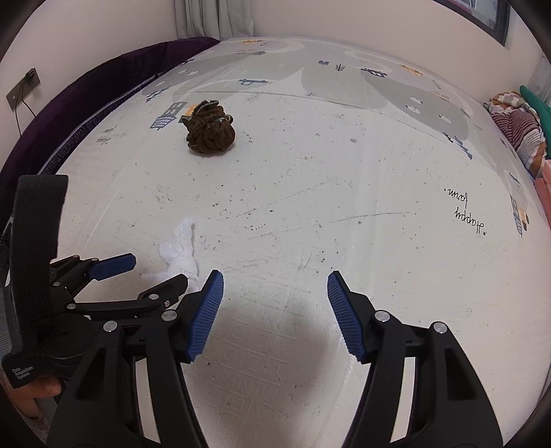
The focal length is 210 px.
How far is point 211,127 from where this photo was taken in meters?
0.271

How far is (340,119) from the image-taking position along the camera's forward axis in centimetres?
32.7

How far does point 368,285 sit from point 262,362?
0.135 m

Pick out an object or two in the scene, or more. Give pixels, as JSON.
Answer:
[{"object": "dark purple cushion", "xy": [86, 100]}, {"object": "wall socket", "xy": [22, 90]}]

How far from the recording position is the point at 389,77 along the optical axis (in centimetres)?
53.1

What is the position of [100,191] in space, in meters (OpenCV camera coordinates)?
(-0.318, -0.054, 0.285)

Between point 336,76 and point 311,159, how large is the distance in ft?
1.280

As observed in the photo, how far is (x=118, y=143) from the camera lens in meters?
0.355

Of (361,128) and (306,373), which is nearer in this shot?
(306,373)

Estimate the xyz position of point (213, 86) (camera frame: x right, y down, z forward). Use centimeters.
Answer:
(-14.9, -32.5, 42.1)

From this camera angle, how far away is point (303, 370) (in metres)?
0.165

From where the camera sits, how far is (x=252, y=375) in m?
0.163

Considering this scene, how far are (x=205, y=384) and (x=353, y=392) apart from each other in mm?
148

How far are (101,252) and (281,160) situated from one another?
0.982 feet

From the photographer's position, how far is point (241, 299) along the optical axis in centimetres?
20.3

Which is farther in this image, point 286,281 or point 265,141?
point 265,141

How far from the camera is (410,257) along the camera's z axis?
0.218 meters

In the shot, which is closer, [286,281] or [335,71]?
[286,281]
